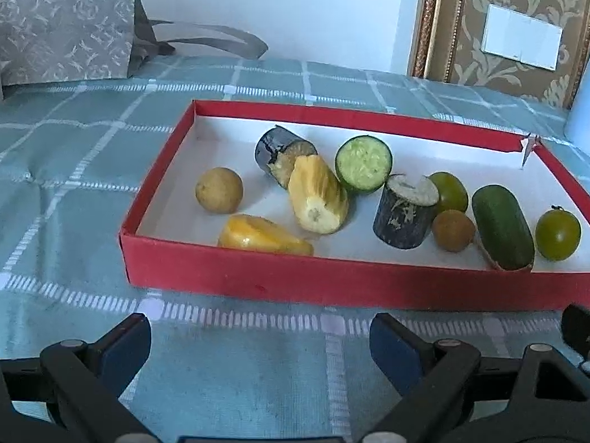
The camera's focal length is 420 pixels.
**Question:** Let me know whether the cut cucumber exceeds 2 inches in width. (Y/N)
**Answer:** N

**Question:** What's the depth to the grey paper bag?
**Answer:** 17.1 inches

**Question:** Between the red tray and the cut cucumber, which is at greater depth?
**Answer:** The cut cucumber

